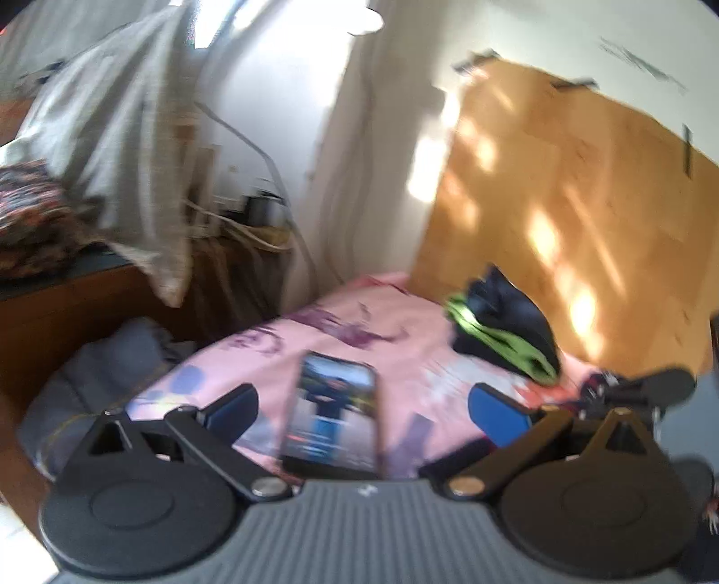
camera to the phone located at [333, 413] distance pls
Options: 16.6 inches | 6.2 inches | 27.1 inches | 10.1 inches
10.1 inches
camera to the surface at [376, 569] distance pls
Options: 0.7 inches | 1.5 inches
1.5 inches
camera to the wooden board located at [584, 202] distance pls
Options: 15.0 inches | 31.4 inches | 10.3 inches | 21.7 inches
21.7 inches
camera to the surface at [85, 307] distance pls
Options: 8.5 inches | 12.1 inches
12.1 inches
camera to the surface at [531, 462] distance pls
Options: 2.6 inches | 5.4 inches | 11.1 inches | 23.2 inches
2.6 inches
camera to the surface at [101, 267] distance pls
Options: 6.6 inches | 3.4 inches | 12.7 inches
12.7 inches
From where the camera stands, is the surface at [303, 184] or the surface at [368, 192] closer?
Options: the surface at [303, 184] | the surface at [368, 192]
the surface at [303, 184]
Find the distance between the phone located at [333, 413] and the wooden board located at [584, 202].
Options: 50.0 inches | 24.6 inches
24.6 inches
